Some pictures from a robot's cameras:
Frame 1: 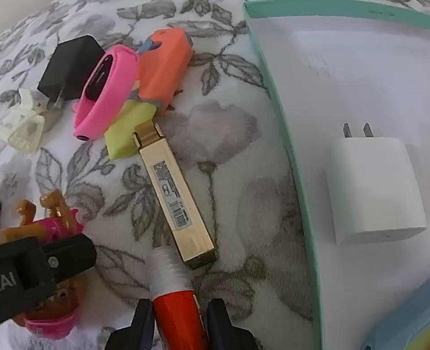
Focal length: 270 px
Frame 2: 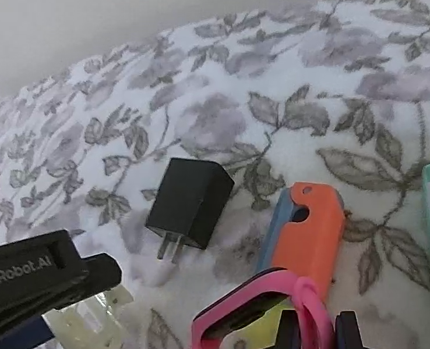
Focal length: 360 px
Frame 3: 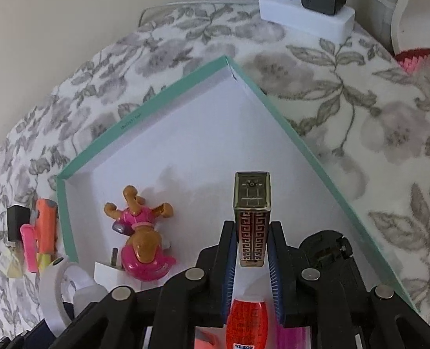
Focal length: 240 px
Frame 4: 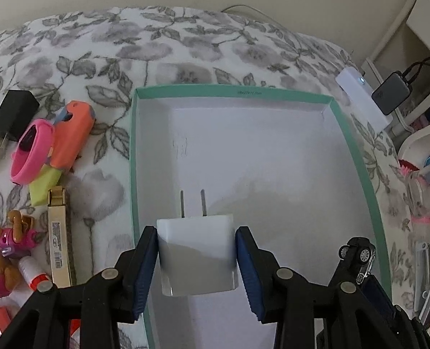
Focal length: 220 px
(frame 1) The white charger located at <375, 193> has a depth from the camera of 10cm.
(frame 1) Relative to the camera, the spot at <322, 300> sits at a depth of 11cm.
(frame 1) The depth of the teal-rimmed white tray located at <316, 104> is 15cm.
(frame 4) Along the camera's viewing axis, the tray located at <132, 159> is 16cm out.
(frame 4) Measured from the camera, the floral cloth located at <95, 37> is 24cm away.
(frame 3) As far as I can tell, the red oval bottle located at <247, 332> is 13cm from the camera.
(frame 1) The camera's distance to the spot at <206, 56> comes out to 19cm.
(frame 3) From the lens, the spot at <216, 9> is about 30cm away.
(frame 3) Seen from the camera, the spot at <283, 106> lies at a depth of 21cm.
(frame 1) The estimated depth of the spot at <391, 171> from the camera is 10cm.
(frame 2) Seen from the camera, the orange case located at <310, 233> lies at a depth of 18cm.
